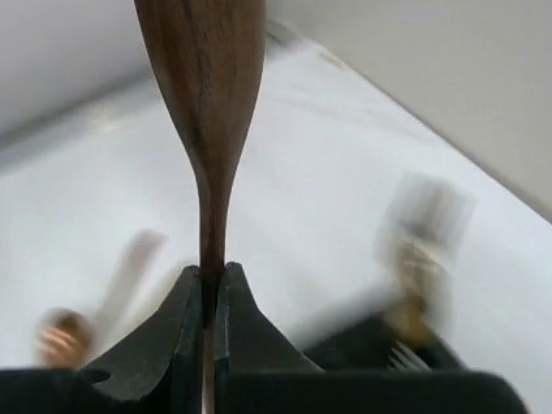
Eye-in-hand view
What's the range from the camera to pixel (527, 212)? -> Approx. 0.491 metres.
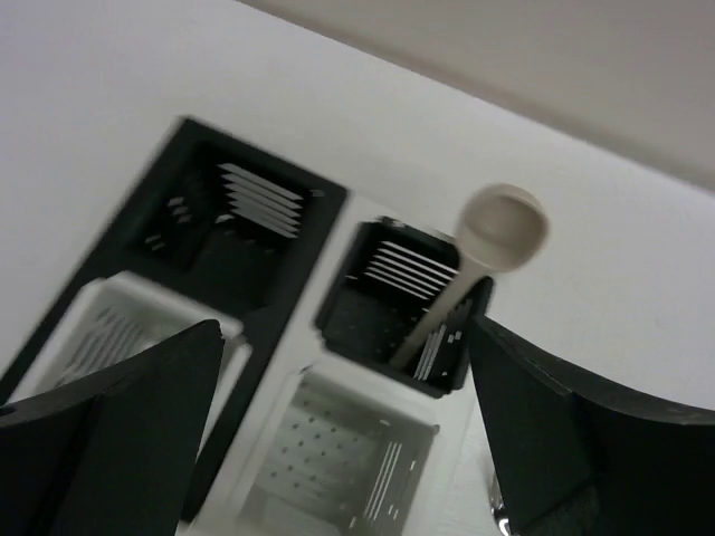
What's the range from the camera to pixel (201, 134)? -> Approx. 0.248 metres.
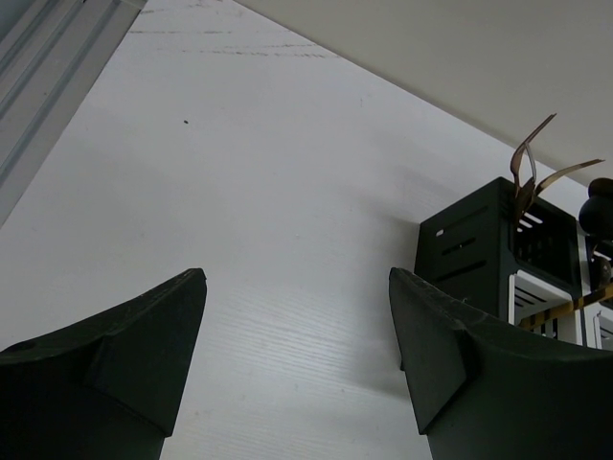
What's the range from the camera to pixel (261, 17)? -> Approx. 0.502 metres.
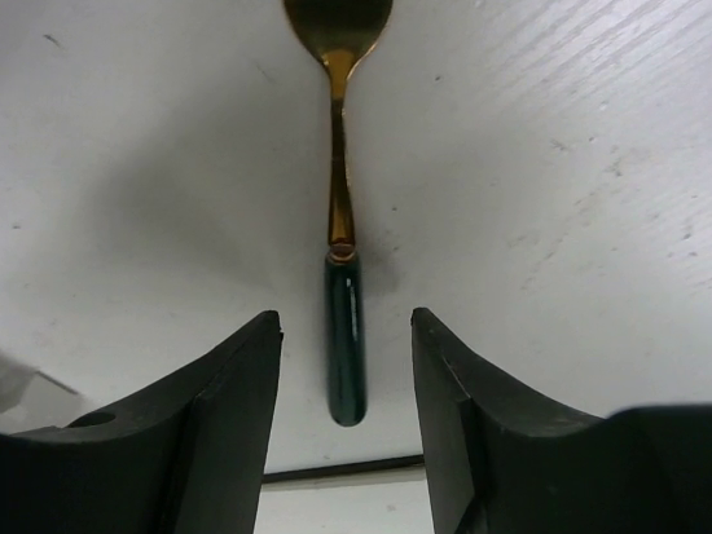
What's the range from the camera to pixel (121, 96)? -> Approx. 0.121 metres.
